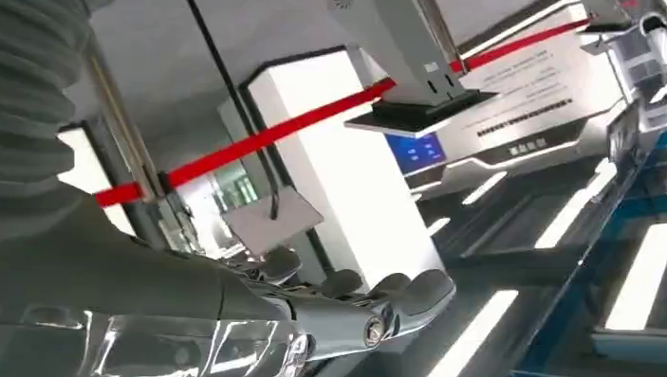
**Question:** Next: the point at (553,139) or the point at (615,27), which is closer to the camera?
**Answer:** point at (615,27)

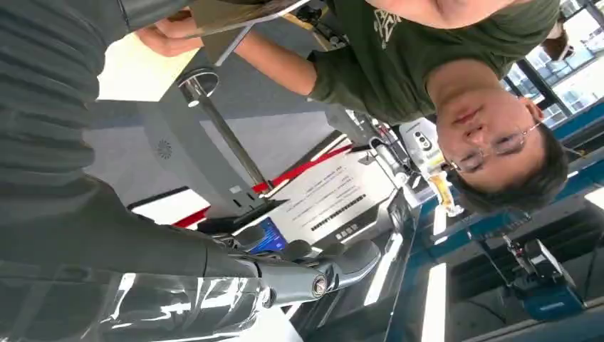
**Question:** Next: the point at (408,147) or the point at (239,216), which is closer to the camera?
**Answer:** point at (239,216)

